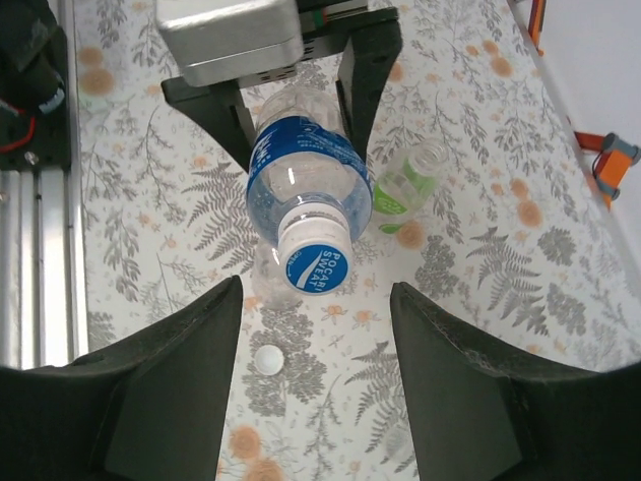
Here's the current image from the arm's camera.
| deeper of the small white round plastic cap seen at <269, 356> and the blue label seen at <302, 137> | the small white round plastic cap |
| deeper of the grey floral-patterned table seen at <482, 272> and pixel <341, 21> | the grey floral-patterned table seen at <482, 272> |
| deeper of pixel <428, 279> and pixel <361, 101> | pixel <428, 279> |
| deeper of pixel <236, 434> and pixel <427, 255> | pixel <427, 255> |
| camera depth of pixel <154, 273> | 43.6 centimeters |
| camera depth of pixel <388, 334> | 46.9 centimeters |
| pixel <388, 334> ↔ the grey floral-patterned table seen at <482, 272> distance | 15.9 centimeters |
